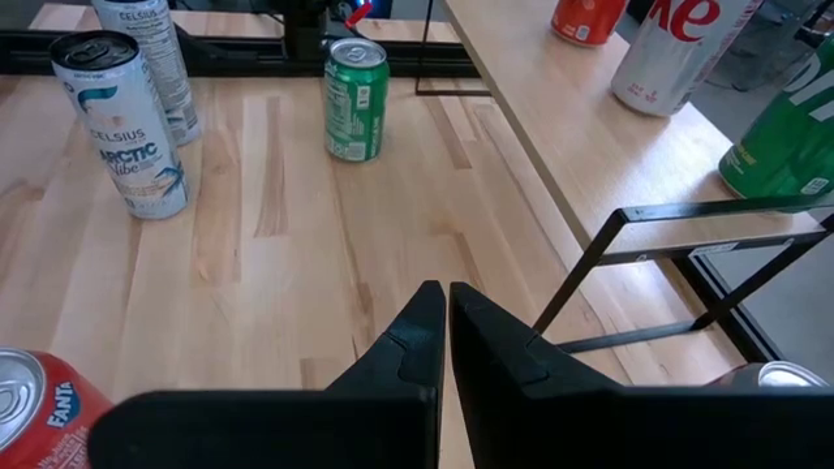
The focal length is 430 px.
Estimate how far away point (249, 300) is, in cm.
36.1
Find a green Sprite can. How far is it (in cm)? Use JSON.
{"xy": [779, 162], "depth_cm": 27.8}
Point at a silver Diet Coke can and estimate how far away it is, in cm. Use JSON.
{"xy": [691, 28], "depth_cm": 31.0}
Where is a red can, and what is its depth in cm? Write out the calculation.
Location: (577, 28)
Opposite edges: (551, 23), (615, 23)
Span in pixels = 615 - 551 = 64 px
Actual span ≈ 6.4 cm
Depth = focal length · actual span / span in pixels = 430 · 6.4 / 64 = 43.0 cm
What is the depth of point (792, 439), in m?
0.036
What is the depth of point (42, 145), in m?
0.442
